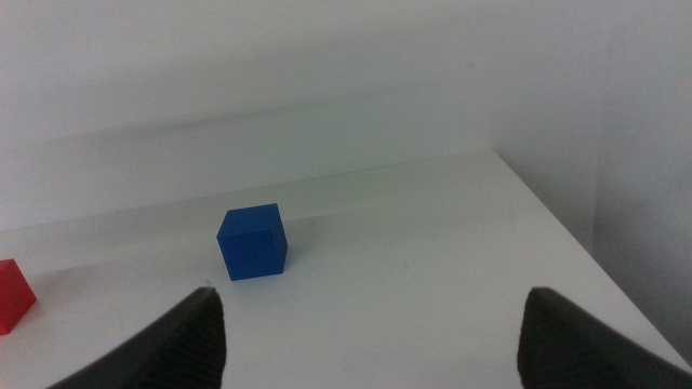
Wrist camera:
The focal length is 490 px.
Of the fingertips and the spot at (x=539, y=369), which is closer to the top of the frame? the fingertips
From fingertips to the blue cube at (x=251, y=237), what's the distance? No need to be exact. 338 mm
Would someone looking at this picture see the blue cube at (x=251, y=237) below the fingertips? no
